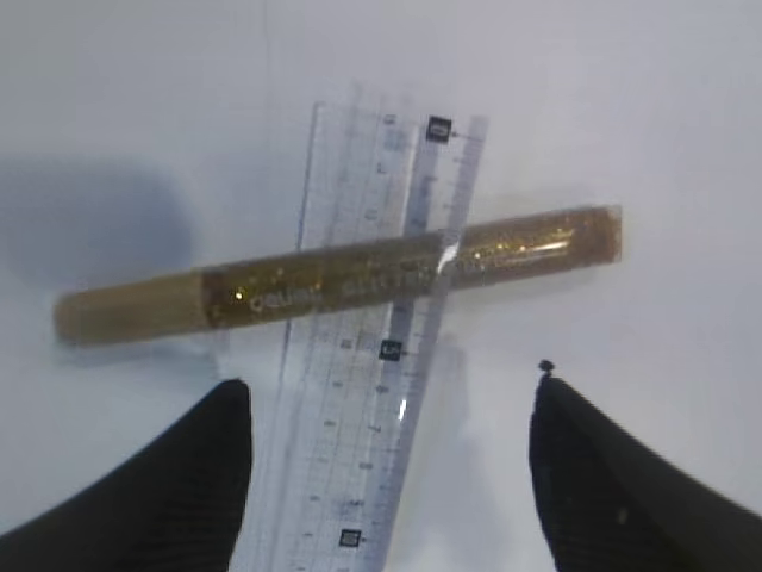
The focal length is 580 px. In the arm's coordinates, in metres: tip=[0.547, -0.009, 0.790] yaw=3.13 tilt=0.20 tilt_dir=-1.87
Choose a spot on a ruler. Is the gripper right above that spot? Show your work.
Ruler: at (357, 452)
Where the gripper would land: (384, 374)
Gap right in the picture ≈ -0.007 m
Gap up in the picture ≈ -0.020 m
Picture right, in the arm's axes = (cos(yaw), sin(yaw)) = (cos(3.13), sin(3.13)) = (-1.000, 0.012)
Picture up, in the arm's axes = (-sin(yaw), cos(yaw)) = (-0.012, -1.000)
Move = gap right * picture right + gap up * picture up = -0.007 * (-1.000, 0.012) + (-0.020) * (-0.012, -1.000) = (0.007, 0.020) m
Goal = tip + move = (0.547, -0.009) + (0.007, 0.020) = (0.554, 0.011) m
Length of the move = sqrt(0.007^2 + 0.020^2) = 0.021 m
Lined up (within 0.02 m)? 0.021 >= 0.02, so no
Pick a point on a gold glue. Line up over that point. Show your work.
Gold glue: at (345, 285)
Where the gripper would land: (384, 374)
Gap right in the picture ≈ -0.009 m
Gap up in the picture ≈ 0.025 m
Picture right, in the arm's axes = (cos(yaw), sin(yaw)) = (cos(3.13), sin(3.13)) = (-1.000, 0.012)
Picture up, in the arm's axes = (-sin(yaw), cos(yaw)) = (-0.012, -1.000)
Move = gap right * picture right + gap up * picture up = -0.009 * (-1.000, 0.012) + 0.025 * (-0.012, -1.000) = (0.009, -0.025) m
Goal = tip + move = (0.547, -0.009) + (0.009, -0.025) = (0.556, -0.034) m
Length of the move = sqrt(0.009^2 + (-0.025)^2) = 0.027 m
Lined up to begin with (within 0.02 m)? 0.027 >= 0.02, so no
